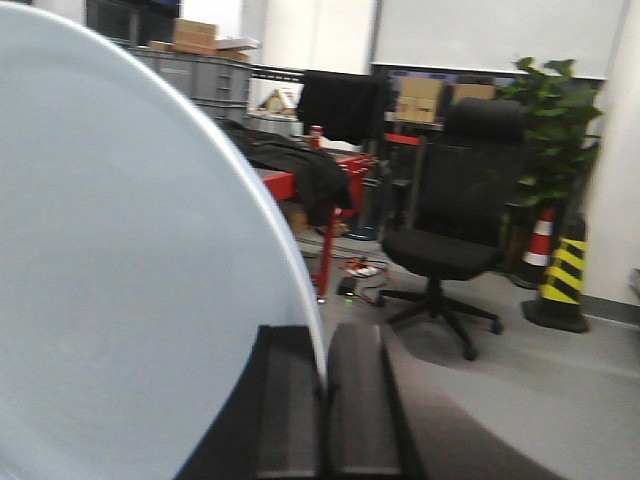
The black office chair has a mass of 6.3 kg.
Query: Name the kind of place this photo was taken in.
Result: An indoor workspace or lab
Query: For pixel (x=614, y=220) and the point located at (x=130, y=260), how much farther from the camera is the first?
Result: About 259.2cm further away.
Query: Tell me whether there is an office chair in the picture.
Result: Yes, there is a black office chair in the picture.
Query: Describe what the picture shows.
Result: A large, pale rounded object and dark gripper fingers fill the foreground, with a black office chair, a red-framed table, cardboard boxes, a leafy plant and striped safety markers in the room behind.
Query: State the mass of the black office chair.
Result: 6.3 kg
